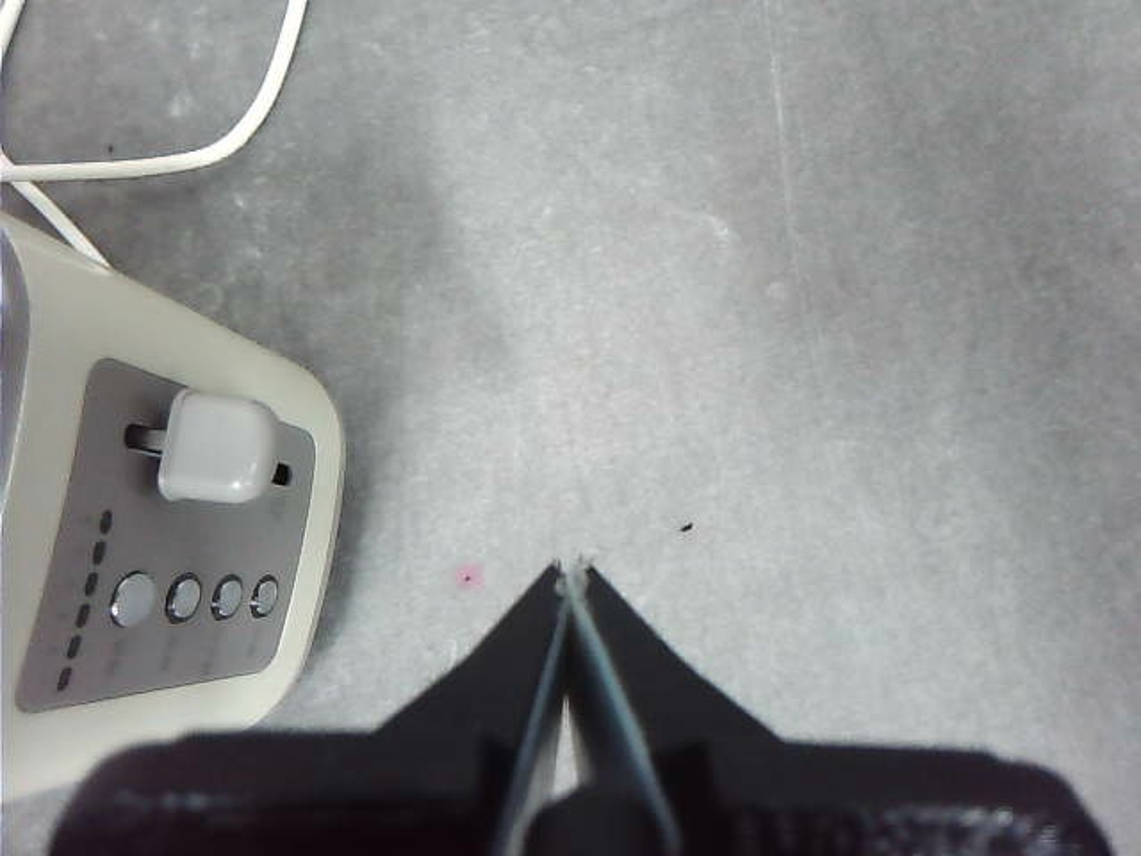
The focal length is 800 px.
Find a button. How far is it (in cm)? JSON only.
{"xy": [132, 601], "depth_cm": 20.8}
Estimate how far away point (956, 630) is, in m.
0.289
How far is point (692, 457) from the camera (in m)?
0.316
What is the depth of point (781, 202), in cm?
32.9
